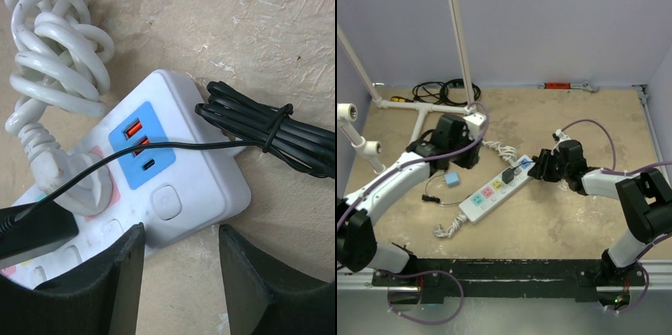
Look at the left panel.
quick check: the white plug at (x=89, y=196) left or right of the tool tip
Left.

